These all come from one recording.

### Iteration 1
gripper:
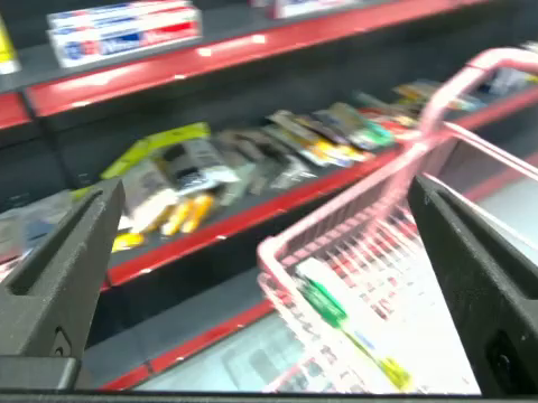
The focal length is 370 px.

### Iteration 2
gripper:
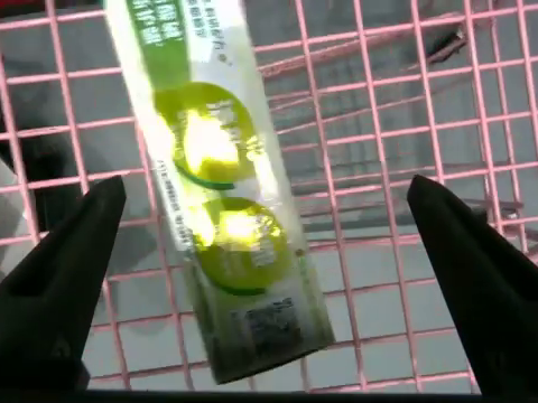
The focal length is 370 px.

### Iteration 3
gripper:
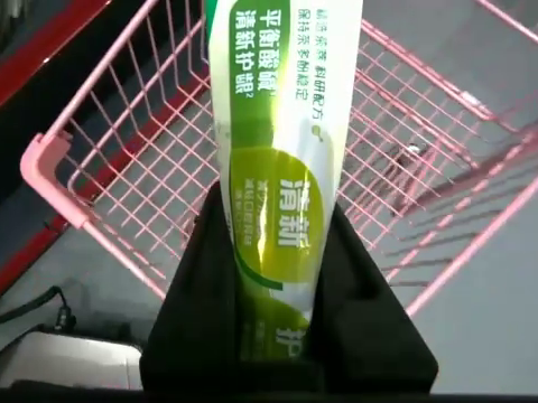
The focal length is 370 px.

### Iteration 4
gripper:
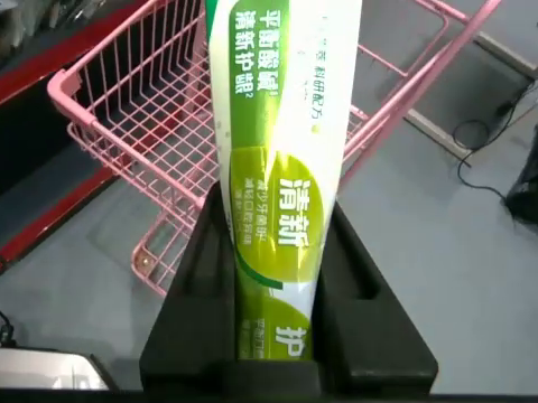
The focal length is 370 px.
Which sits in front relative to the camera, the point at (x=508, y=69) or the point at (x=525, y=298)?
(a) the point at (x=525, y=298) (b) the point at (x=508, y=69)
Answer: a
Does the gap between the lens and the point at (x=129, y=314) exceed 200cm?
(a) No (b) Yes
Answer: a
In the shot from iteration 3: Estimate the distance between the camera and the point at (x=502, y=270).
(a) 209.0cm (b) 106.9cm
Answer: b
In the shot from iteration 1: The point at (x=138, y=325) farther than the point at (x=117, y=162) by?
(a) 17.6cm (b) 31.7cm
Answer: a
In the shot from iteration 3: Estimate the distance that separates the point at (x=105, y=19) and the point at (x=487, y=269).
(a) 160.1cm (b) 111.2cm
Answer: b
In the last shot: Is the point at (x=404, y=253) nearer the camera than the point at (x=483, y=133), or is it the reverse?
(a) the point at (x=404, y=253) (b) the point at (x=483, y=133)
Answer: a
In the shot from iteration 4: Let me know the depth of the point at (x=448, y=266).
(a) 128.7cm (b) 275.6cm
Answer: a
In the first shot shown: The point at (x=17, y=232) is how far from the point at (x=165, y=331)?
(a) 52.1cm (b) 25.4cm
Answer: a
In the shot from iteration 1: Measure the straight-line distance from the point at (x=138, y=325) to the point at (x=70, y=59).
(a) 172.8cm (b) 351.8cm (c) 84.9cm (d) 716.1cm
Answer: c
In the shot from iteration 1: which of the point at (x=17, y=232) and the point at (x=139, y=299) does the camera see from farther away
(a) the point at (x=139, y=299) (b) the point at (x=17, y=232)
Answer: a
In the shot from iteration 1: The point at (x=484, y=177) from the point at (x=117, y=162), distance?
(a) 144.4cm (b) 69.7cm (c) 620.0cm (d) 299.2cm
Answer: a
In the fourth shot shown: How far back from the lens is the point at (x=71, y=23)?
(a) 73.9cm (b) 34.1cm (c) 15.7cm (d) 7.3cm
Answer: a
